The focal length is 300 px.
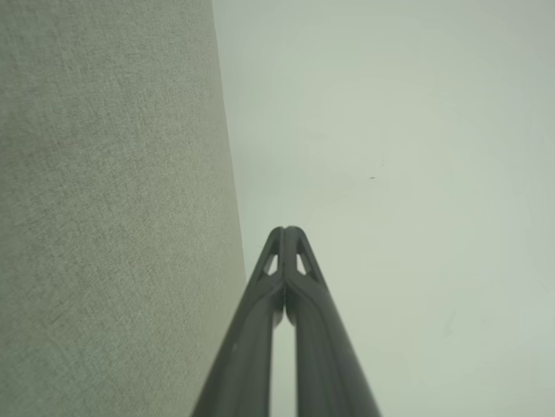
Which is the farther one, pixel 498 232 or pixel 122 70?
pixel 498 232

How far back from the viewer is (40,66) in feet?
0.348

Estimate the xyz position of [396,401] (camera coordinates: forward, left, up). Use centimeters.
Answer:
(88.4, -35.4, -57.5)

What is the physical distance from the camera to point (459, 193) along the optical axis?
1.863 ft

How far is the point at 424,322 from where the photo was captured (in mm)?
725

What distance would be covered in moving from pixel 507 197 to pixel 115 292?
2.143 ft

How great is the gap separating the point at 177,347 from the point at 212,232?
9.9 centimetres

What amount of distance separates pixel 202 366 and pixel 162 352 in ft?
0.271

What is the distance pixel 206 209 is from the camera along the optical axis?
260mm

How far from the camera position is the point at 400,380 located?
33.12 inches

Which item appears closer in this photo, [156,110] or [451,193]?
[156,110]

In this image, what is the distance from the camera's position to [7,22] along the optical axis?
9.3cm

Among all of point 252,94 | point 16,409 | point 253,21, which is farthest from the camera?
point 252,94

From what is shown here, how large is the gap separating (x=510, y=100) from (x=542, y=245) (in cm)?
30.4

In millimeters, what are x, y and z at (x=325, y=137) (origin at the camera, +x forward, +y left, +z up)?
(569, -89, 135)

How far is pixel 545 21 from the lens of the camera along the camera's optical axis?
0.420 meters

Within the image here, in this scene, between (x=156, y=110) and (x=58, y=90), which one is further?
(x=156, y=110)

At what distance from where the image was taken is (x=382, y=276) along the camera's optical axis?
2.261 ft

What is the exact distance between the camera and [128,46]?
15.0 cm

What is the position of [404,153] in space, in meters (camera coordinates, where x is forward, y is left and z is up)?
(0.556, -0.236, 0.103)

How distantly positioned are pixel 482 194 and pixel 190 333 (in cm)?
57.0

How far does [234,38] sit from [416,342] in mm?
806

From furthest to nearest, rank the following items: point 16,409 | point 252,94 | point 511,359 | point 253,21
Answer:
point 511,359 → point 252,94 → point 253,21 → point 16,409
